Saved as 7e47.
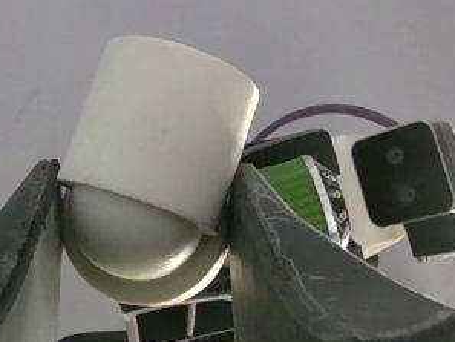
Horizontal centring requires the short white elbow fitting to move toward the right.
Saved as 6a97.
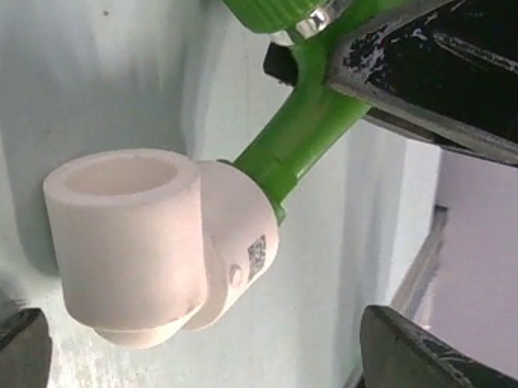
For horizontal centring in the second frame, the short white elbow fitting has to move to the right.
